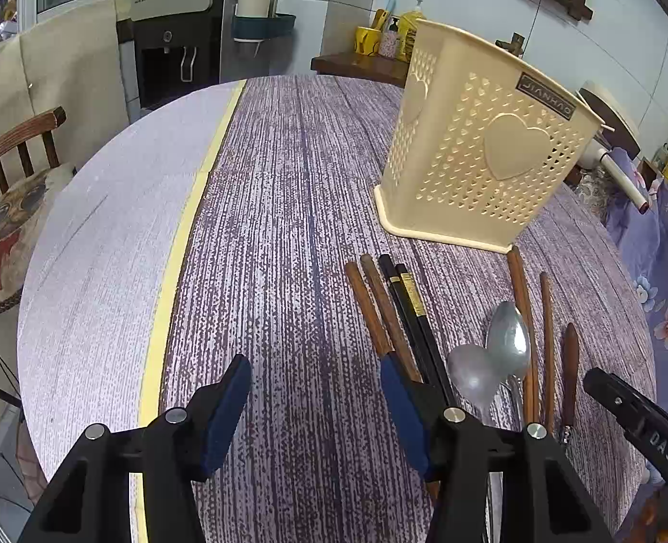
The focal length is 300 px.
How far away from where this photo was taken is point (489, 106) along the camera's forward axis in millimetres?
133

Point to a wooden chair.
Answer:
[17, 167]

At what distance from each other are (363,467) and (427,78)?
0.212 m

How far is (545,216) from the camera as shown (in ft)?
1.012

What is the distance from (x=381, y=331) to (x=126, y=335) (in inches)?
5.74

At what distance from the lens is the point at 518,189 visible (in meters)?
0.183

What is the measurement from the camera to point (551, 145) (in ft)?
0.478

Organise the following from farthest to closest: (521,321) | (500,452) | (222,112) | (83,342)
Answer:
1. (222,112)
2. (521,321)
3. (83,342)
4. (500,452)

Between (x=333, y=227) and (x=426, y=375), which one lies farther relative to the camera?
(x=333, y=227)

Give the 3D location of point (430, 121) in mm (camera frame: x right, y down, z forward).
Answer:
(57, -87, 149)

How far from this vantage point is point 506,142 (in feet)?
0.491

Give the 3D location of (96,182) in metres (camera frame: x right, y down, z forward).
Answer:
(-0.224, -0.088, 0.203)

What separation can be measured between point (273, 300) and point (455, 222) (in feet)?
0.482

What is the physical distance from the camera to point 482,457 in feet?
0.179

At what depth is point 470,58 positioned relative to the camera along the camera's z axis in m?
0.111

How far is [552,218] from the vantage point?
31.2 centimetres

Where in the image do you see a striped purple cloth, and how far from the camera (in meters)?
(292, 177), 0.241 meters

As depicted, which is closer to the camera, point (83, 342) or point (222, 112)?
point (83, 342)

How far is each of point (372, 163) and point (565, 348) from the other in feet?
0.814

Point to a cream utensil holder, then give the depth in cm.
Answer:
[483,152], 15.9 cm
